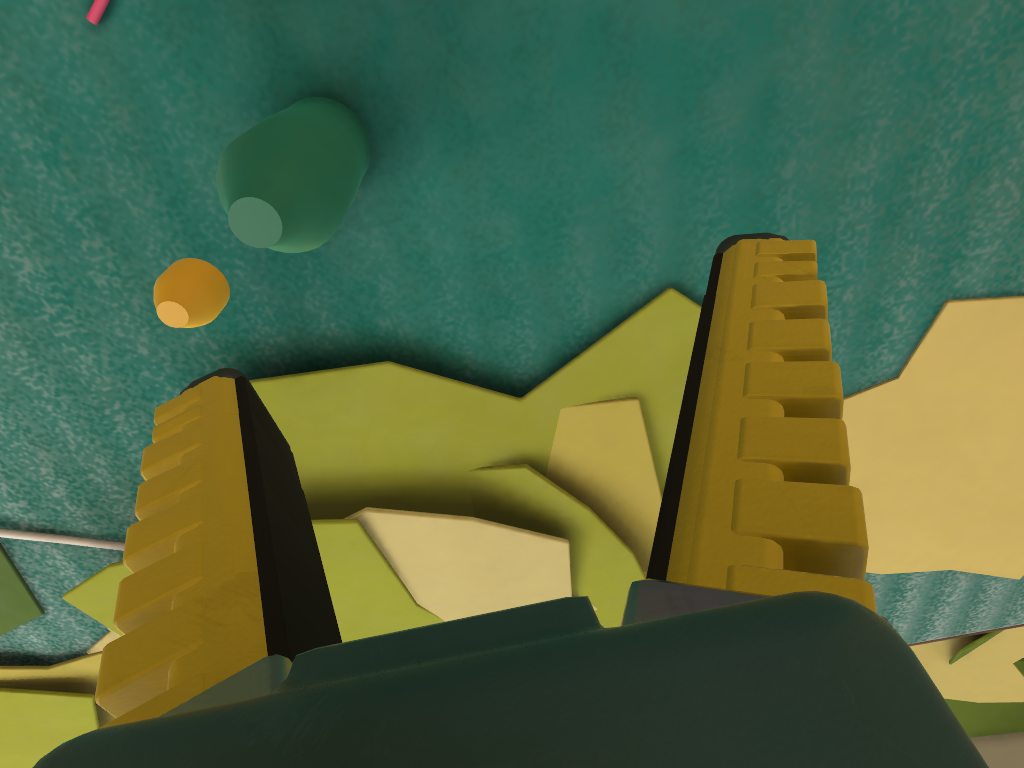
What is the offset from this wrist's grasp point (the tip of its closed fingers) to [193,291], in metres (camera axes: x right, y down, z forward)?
(-0.101, -0.025, 0.061)

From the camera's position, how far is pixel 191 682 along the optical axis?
0.222 feet

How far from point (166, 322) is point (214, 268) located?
0.026 metres

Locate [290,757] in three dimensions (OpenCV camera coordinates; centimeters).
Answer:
(-1.7, 2.9, 4.7)

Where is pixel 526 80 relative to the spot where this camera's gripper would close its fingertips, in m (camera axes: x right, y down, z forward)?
(0.016, -0.186, 0.237)

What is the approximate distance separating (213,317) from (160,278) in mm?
20

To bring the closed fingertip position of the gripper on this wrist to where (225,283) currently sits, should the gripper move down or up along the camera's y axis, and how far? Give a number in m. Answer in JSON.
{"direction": "up", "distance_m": 0.030}

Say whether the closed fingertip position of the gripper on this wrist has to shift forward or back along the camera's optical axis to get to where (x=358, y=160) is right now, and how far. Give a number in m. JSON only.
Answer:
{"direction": "forward", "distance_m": 0.211}

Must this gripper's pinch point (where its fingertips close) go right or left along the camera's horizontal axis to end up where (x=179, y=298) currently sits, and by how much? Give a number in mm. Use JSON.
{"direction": "left", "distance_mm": 104}

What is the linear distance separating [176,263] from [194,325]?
0.023m

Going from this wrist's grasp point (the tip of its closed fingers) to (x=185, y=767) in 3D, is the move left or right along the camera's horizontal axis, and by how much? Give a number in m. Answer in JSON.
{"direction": "left", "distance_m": 0.020}

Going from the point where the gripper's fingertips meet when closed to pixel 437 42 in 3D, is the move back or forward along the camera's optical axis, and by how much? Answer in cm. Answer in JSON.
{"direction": "forward", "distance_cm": 22.3}

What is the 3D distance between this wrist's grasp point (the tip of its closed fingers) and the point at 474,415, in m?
0.365

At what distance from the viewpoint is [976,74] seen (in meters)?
0.387

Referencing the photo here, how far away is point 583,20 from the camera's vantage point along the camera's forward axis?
0.360m

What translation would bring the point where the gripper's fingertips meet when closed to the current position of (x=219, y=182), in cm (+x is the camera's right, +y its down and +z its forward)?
(-13.9, -9.4, 15.6)

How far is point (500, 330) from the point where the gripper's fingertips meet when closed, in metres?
0.341

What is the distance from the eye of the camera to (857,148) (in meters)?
0.410

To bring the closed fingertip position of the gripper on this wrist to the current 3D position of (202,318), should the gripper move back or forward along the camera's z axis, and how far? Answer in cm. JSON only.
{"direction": "forward", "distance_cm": 6.6}

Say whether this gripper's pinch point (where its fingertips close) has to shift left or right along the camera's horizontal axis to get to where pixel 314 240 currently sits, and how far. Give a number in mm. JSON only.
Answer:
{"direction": "left", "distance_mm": 97}
